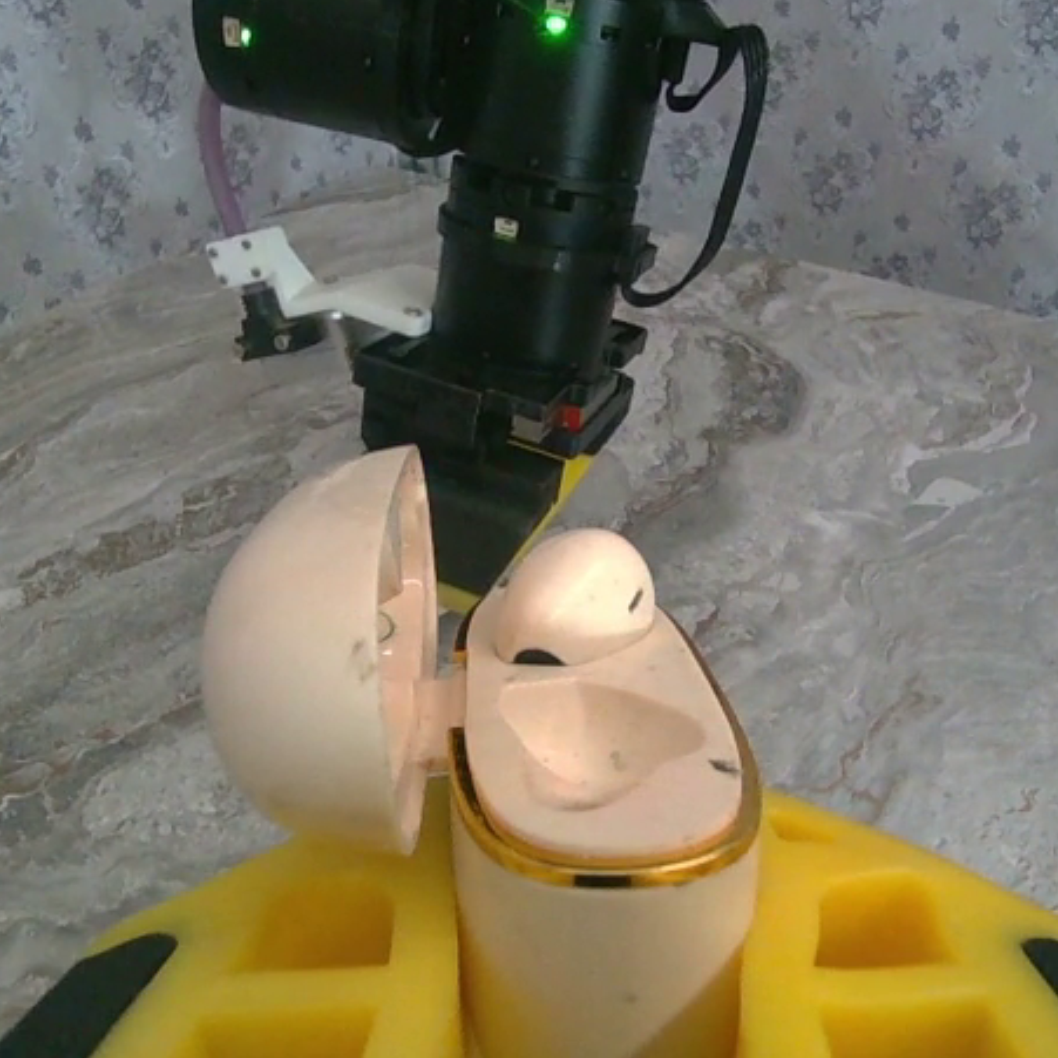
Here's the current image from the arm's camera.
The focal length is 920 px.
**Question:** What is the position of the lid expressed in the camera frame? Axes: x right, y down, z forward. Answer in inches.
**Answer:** (-0.6, 0.3, 2.2)

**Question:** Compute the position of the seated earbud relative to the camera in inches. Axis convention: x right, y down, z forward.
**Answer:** (0.0, 0.3, 2.7)

